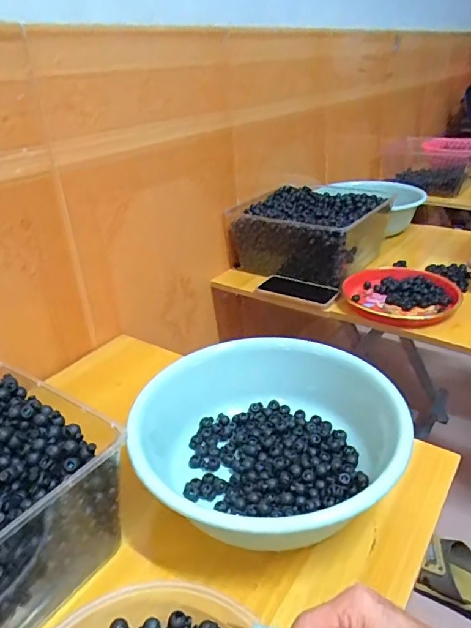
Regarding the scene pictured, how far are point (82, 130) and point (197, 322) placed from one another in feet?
1.465

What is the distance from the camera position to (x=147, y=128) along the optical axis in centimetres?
80.9

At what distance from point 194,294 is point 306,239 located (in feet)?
0.853

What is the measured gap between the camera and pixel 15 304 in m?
0.695

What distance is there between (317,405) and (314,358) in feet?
0.207

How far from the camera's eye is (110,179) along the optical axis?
813mm

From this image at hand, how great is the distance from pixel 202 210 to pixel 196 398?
45.8cm

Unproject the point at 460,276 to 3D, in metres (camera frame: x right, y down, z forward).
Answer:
(0.467, -0.078, 0.986)

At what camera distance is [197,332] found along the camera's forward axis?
101.2 centimetres

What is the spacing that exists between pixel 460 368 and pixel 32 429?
4.227 feet

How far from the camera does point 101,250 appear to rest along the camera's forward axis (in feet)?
2.703

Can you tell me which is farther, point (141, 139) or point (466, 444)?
point (466, 444)

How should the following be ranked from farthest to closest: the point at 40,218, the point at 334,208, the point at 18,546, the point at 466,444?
the point at 466,444 > the point at 334,208 > the point at 40,218 > the point at 18,546

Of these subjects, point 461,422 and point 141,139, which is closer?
point 141,139

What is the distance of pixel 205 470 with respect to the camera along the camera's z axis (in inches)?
22.40

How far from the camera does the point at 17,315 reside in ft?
2.295

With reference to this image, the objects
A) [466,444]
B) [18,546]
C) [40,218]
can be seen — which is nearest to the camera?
[18,546]

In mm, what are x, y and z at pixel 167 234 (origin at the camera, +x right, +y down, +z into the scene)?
(-131, -155, 920)

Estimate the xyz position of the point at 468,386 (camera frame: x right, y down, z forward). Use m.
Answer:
(0.707, 0.220, 1.435)

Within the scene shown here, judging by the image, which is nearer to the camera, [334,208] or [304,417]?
[304,417]

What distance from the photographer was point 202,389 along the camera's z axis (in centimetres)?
63.7

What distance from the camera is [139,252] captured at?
2.901ft

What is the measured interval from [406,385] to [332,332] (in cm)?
26.3
